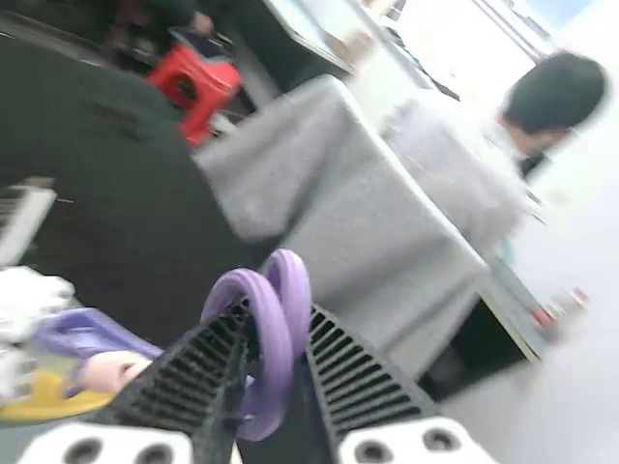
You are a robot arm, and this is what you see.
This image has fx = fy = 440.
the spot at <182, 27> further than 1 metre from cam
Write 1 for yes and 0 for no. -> 1
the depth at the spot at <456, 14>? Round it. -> Measured from the camera, the spot at <456, 14> is 2.1 metres away.
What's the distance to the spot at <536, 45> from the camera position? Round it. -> The distance from the camera to the spot at <536, 45> is 1.9 metres.
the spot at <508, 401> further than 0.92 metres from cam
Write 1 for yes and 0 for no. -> 1
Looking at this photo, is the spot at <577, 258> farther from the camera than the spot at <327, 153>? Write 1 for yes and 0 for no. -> 1
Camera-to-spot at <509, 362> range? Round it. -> As far as I can tell, the spot at <509, 362> is 1.6 metres from the camera.
